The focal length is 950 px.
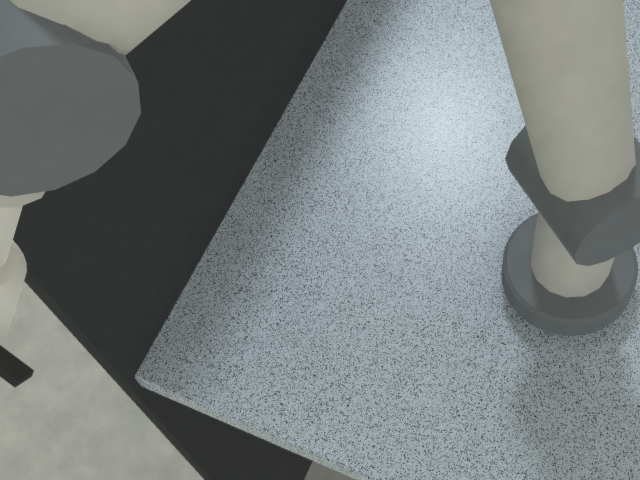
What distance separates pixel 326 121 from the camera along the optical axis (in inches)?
42.49

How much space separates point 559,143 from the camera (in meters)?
0.657

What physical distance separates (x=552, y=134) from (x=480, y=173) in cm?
37.5

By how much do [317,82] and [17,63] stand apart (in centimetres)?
72.5

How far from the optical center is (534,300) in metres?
0.907

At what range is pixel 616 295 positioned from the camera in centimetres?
89.9

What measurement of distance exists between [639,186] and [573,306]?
0.203 metres

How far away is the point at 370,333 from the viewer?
3.113 feet

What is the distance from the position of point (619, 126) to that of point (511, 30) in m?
0.147

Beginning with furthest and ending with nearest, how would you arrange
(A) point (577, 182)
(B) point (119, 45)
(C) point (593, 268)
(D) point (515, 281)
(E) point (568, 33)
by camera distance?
(D) point (515, 281)
(C) point (593, 268)
(A) point (577, 182)
(E) point (568, 33)
(B) point (119, 45)

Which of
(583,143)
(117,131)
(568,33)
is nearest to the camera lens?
(117,131)

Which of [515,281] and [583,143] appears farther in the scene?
[515,281]

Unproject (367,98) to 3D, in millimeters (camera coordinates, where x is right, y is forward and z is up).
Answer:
(55, 1088, 163)

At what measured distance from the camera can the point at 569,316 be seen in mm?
895

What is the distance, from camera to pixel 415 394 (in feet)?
2.996

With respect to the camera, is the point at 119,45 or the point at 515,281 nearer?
the point at 119,45

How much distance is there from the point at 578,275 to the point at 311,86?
40.5cm

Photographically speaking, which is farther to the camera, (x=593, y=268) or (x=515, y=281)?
(x=515, y=281)

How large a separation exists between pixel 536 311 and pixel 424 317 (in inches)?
4.43

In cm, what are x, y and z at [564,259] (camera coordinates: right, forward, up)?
(21.8, 84.4, -1.7)

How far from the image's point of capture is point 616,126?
648 millimetres

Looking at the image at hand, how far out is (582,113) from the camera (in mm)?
614

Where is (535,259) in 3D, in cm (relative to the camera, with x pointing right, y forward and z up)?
(20.5, 89.7, -1.9)
